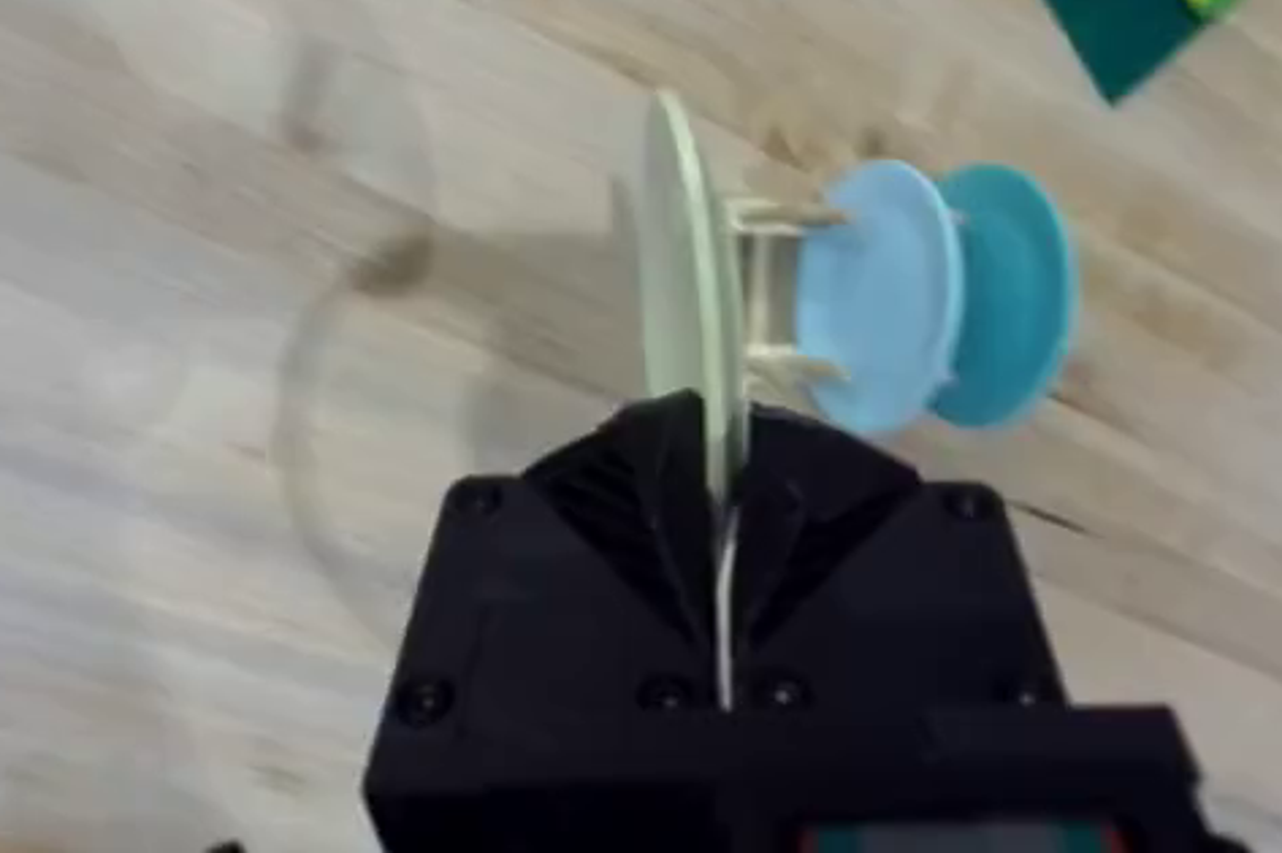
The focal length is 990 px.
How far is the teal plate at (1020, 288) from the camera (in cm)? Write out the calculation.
Physical size: about 10.6 cm
Edge pixels: (1000, 425), (1009, 168)
Size in pixels = sqrt((1009 - 1000)^2 + (425 - 168)^2) = 257 px
Distance = focal length * physical size / size in pixels = 990 * 10.6 / 257 = 40.8 cm
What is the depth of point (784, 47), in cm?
46.1
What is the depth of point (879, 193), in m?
0.41
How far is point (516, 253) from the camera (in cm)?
43.2
